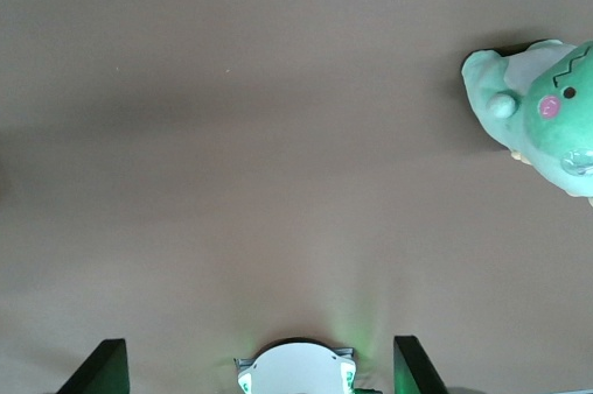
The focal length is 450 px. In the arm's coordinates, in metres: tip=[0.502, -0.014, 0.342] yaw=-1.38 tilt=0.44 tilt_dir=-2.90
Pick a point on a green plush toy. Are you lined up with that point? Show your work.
Green plush toy: at (574, 112)
Going straight down, the gripper lands at: (267, 61)
Error right in the image: about 0.226 m
Error up in the image: about 0.006 m, ignoring height (the point only appears below the landing spot because of the viewpoint)
Image right, in the arm's axes = (cos(yaw), sin(yaw)) = (cos(-1.38), sin(-1.38)) = (0.190, -0.982)
Image up, in the arm's axes = (-sin(yaw), cos(yaw)) = (0.982, 0.190)
Move = error right * image right + error up * image up = 0.226 * (0.190, -0.982) + 0.006 * (0.982, 0.190) = (0.049, -0.221) m
Target = tip + move = (0.502, -0.014) + (0.049, -0.221) = (0.551, -0.235) m
Length of the move = sqrt(0.049^2 + (-0.221)^2) = 0.226 m
Lined up (within 0.02 m)? 0.226 >= 0.02, so no
